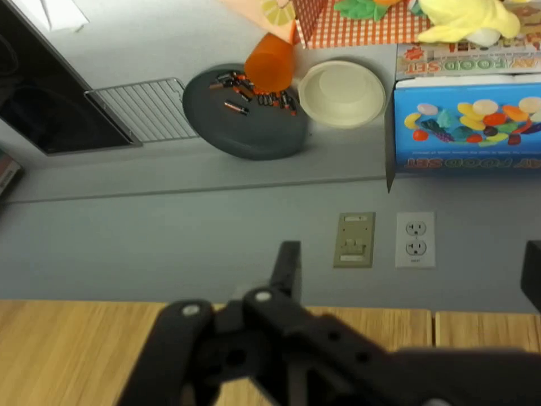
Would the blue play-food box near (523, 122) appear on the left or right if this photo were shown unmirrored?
right
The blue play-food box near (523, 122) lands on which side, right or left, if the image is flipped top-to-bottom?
right
